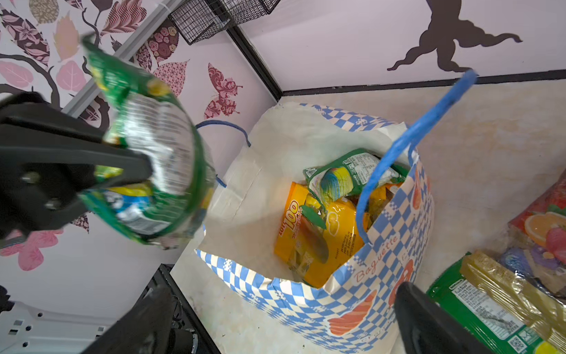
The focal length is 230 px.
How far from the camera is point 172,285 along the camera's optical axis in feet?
2.266

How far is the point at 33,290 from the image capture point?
576 millimetres

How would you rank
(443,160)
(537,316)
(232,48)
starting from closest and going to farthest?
1. (537,316)
2. (443,160)
3. (232,48)

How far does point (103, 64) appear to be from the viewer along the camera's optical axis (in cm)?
14.0

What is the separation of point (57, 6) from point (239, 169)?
567 mm

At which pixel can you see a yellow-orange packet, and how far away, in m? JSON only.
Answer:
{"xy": [322, 240], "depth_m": 0.391}

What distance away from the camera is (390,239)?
0.199 meters

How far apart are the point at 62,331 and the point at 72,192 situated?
1.148 feet

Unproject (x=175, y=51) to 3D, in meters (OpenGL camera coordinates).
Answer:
(-0.322, 0.352, -0.677)

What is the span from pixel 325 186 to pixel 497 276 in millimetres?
235

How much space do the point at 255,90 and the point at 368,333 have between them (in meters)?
0.822

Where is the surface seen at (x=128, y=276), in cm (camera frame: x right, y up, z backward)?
(-46.8, -27.8, -71.6)

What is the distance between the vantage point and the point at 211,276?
0.633m

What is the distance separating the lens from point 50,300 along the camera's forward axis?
602mm

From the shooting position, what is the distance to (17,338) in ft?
1.065

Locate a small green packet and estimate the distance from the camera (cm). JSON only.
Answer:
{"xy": [344, 178], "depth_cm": 35.7}

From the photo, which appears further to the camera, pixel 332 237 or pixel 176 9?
pixel 176 9

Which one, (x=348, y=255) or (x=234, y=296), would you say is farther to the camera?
(x=234, y=296)

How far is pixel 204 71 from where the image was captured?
74.9 centimetres
